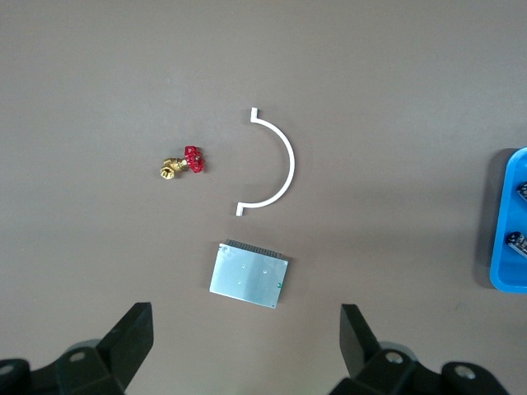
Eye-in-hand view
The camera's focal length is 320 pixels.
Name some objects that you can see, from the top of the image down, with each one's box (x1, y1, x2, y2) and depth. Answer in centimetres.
white curved plastic handle: [236, 108, 295, 216], 57.1 cm
brass valve: [161, 146, 205, 179], 56.2 cm
blue plastic tray: [490, 147, 527, 294], 59.1 cm
silver metal box: [210, 240, 288, 309], 59.5 cm

